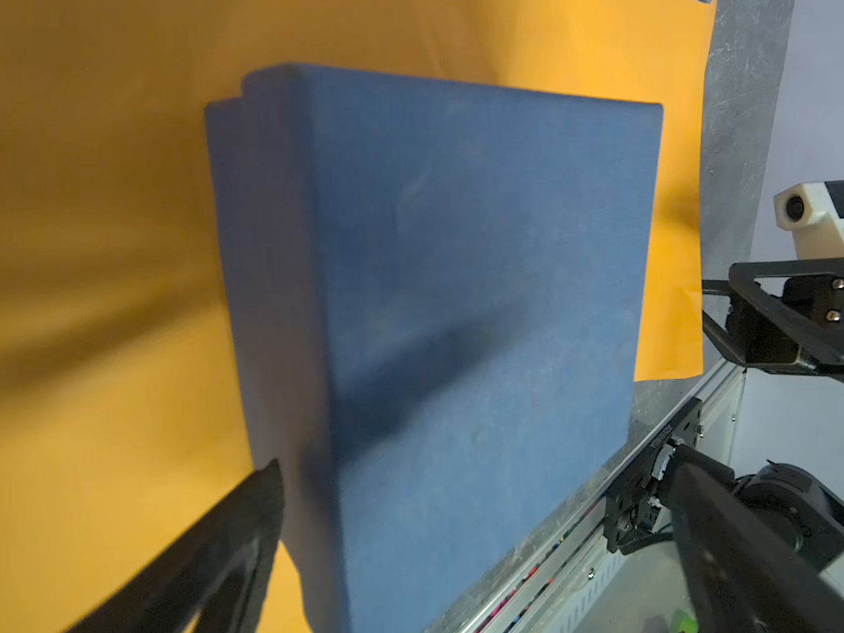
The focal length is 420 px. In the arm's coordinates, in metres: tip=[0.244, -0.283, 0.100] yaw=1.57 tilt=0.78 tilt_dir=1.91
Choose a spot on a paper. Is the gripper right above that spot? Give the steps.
Paper: pixel (61, 15)
Where the gripper would land: (425, 468)
Gap right in the image ≈ -0.048 m
Gap up in the image ≈ 0.099 m
Image right, in the arm's axes = (cos(yaw), sin(yaw)) = (cos(1.57), sin(1.57)) = (0.001, 1.000)
Image up, in the arm's axes = (-sin(yaw), cos(yaw)) = (-1.000, 0.001)
Move = gap right * image right + gap up * image up = -0.048 * (0.001, 1.000) + 0.099 * (-1.000, 0.001) = (-0.099, -0.048) m
Goal = tip + move = (0.244, -0.283) + (-0.099, -0.048) = (0.145, -0.331) m
Length of the move = sqrt((-0.099)^2 + (-0.048)^2) = 0.110 m
Lined up (within 0.02 m)? 0.110 >= 0.02, so no
